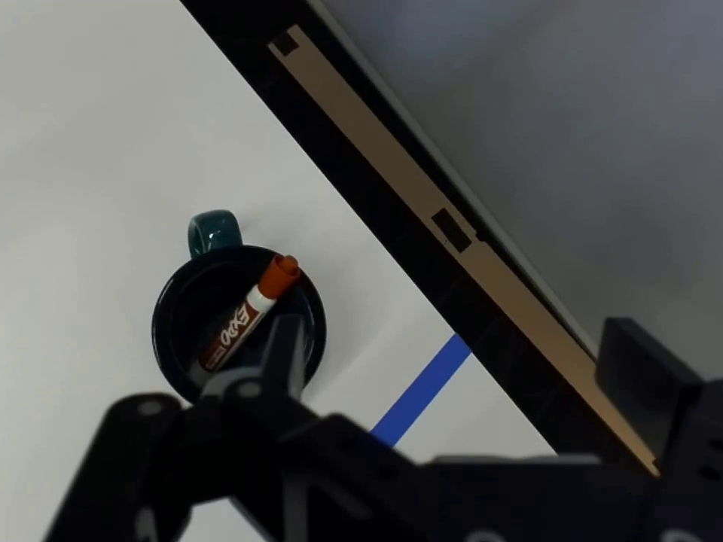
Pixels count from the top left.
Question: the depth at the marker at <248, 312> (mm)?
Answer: The depth is 339 mm.

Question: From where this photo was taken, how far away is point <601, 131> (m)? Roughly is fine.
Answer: Looks like 1.01 m.

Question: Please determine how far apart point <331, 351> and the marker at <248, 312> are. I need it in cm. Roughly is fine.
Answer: I'd say 12 cm.

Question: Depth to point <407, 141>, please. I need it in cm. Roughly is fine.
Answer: Estimated at 139 cm.

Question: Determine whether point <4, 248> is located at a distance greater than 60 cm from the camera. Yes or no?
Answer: No

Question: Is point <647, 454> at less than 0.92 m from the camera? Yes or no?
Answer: No

